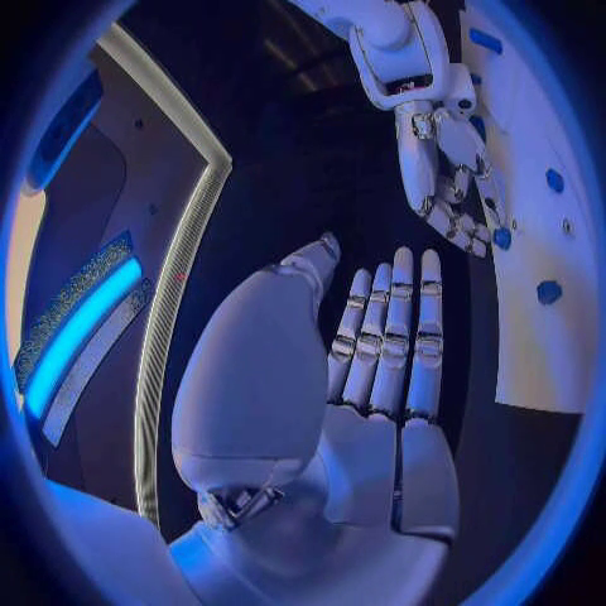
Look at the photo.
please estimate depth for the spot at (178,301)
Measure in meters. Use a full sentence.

From the viewpoint of this photo, the spot at (178,301) is 0.901 m away.

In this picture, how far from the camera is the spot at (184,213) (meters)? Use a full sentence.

From where the picture was taken, the spot at (184,213) is about 0.979 m away.

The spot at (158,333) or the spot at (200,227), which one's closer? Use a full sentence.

In the depth comparison of the spot at (200,227) and the spot at (158,333), the closer one is the spot at (158,333).

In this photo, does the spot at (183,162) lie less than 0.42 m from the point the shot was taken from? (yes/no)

no

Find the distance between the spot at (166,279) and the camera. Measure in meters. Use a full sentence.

From where the picture was taken, the spot at (166,279) is about 0.849 m away.

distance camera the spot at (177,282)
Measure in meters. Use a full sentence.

The spot at (177,282) appears at a camera distance of 0.905 m.

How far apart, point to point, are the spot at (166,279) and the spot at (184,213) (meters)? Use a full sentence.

Between the spot at (166,279) and the spot at (184,213), the distance is 0.410 m.

